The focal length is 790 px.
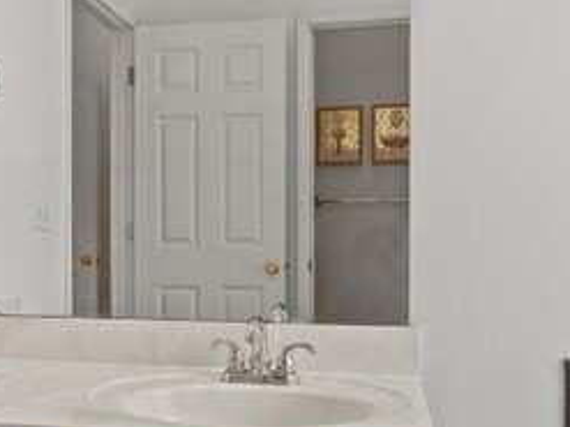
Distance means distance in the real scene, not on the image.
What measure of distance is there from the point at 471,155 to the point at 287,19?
0.49 m

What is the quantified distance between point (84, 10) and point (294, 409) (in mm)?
1024

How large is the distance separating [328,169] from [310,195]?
0.07 m

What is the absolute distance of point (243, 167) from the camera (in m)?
1.75

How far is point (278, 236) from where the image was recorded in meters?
1.73

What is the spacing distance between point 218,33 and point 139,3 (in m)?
0.20

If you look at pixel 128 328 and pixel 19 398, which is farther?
pixel 128 328

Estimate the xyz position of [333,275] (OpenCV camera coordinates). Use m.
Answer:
(0.10, 0.13, 1.70)

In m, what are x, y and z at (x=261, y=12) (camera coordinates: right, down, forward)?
(-0.06, -0.44, 1.75)

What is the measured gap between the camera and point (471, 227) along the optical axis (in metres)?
1.67

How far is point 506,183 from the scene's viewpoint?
5.44 ft

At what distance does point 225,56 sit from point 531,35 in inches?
25.1

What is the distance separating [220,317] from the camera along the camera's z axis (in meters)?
1.73

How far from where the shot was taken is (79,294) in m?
1.78

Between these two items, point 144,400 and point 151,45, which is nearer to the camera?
point 144,400

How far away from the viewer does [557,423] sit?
163 cm

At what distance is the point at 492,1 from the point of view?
167cm

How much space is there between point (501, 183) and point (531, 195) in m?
0.06

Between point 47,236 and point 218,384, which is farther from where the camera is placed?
point 47,236

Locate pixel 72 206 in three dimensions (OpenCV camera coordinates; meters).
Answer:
(-0.50, -0.02, 1.80)

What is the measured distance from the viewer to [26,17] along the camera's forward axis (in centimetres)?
183
